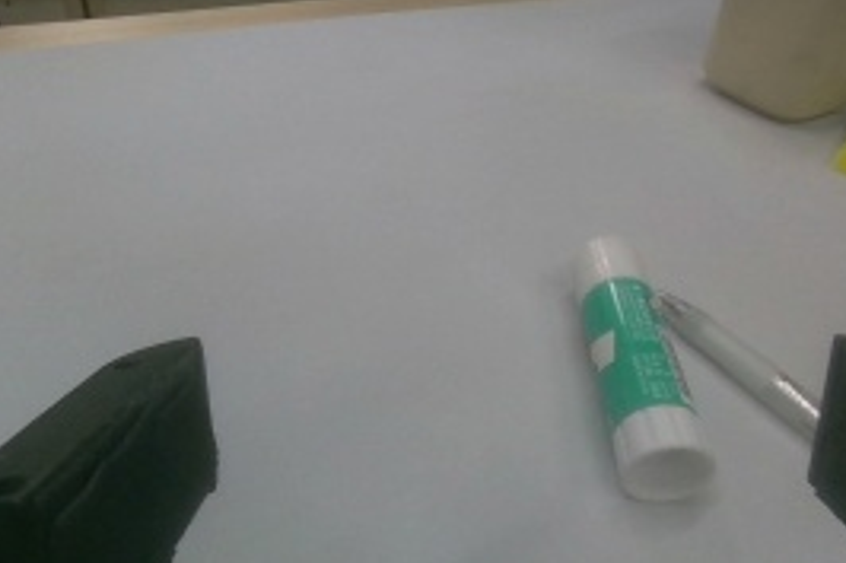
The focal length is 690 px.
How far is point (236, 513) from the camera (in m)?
0.177
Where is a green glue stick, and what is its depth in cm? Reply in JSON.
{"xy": [663, 459], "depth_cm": 18.0}
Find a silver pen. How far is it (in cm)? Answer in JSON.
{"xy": [783, 396], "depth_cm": 22.0}
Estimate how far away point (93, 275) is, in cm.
23.8
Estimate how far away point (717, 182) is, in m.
0.345
